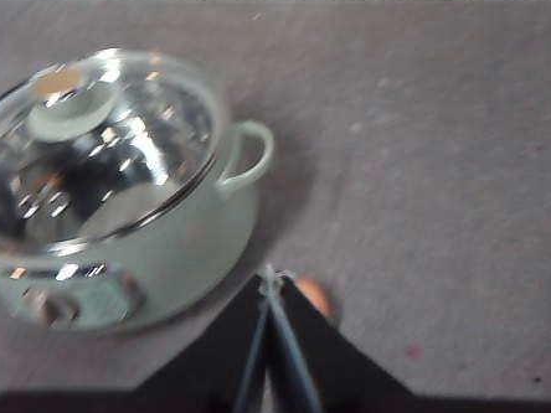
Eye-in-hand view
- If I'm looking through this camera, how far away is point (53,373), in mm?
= 476
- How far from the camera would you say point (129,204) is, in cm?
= 55.8
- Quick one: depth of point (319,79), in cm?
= 67.4
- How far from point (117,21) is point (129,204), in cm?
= 40.7
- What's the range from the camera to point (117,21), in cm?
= 84.0
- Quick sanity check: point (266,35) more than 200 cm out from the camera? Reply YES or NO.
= NO
